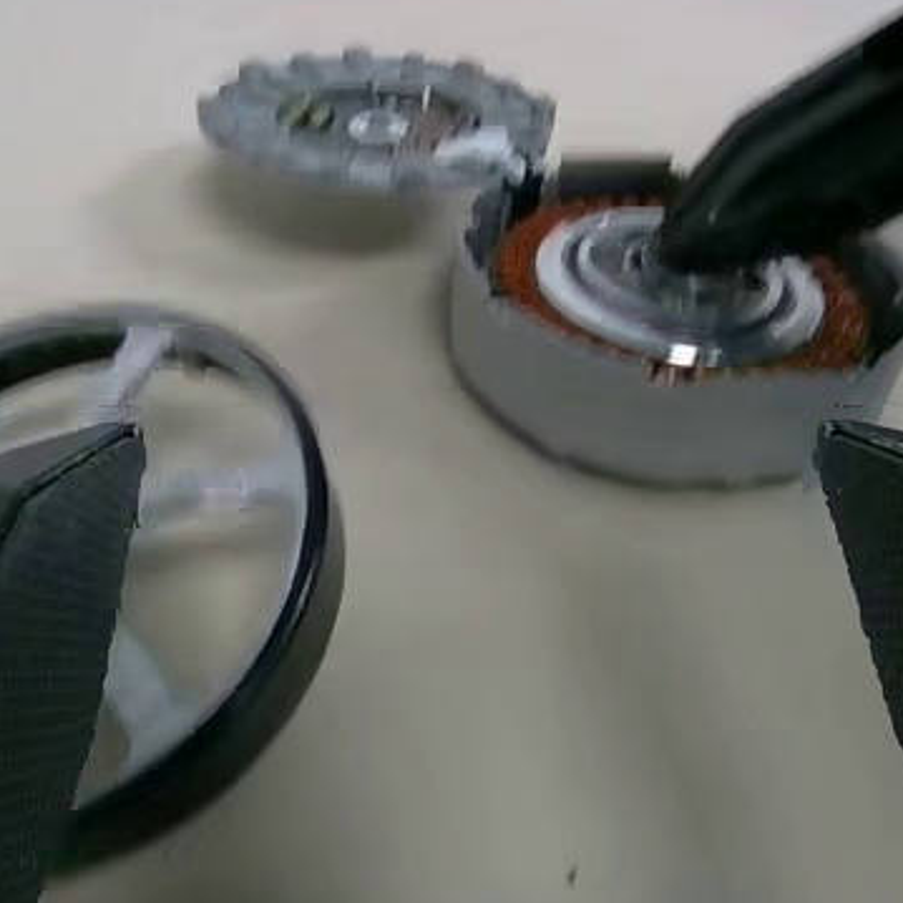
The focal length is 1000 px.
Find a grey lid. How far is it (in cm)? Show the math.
Location: (358, 121)
Edges: (199, 106), (550, 135)
Apparent span = sqrt((550 - 199)^2 + (135 - 106)^2) = 352 px
Physical span: about 8.6 cm
Distance = focal length * physical span / apparent span = 1000 * 8.6 / 352 = 24.4 cm
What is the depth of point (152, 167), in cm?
27.5
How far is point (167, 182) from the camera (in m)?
0.27
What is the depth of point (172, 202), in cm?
26.1
